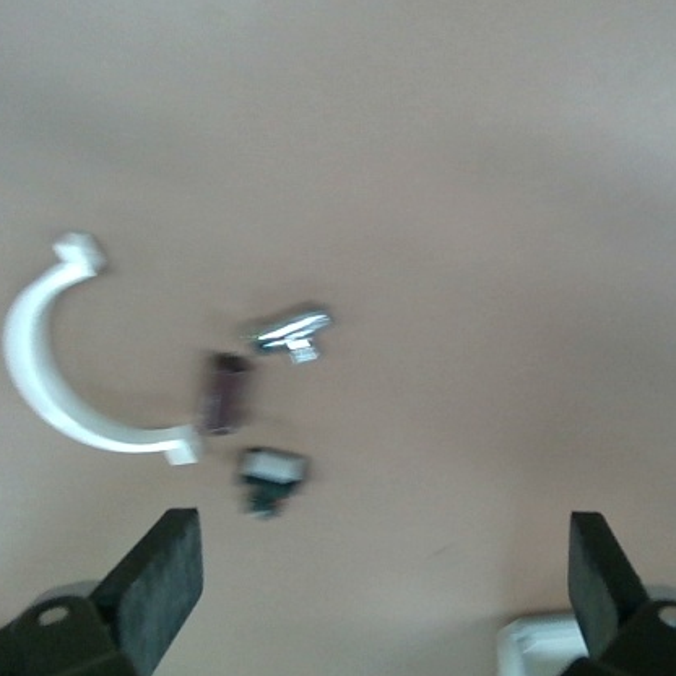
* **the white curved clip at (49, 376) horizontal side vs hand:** left
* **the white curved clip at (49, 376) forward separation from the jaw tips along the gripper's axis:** 33.4 cm
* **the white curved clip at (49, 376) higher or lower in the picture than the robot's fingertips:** higher
